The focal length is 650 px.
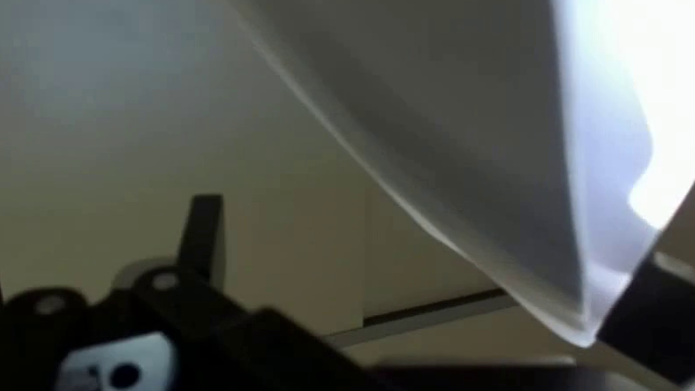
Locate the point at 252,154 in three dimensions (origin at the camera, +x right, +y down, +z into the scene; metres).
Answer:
(-0.300, -0.127, 2.002)

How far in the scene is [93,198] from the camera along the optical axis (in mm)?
1855

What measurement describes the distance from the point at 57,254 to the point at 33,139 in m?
0.37

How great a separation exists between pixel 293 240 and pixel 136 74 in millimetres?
767

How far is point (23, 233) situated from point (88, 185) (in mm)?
233

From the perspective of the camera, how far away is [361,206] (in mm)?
2234

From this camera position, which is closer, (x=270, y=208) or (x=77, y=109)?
(x=77, y=109)

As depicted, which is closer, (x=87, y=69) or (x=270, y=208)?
(x=87, y=69)

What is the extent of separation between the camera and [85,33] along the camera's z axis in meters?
1.66

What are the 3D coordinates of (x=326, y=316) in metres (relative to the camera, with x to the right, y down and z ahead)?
(-0.081, 0.431, 2.352)

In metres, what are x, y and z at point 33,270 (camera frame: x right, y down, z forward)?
(-0.939, 0.227, 1.877)

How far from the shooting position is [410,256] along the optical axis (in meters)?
2.40

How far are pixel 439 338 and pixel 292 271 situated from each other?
66.3 cm

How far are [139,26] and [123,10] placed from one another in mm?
61

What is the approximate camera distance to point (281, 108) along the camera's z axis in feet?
6.50

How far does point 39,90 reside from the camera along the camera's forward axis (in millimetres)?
1675

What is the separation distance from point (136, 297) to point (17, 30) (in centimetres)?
175.8

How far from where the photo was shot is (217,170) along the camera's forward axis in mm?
1976

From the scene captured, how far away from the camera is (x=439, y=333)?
251.2 centimetres

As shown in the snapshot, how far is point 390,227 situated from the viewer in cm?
232.0
